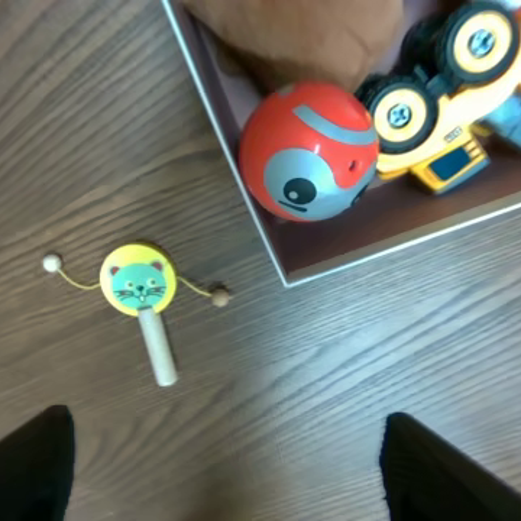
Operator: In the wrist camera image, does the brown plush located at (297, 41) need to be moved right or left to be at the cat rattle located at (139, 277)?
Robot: Left
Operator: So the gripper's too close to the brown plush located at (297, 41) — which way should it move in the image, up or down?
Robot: Down
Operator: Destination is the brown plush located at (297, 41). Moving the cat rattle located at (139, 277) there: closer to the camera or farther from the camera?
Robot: Closer
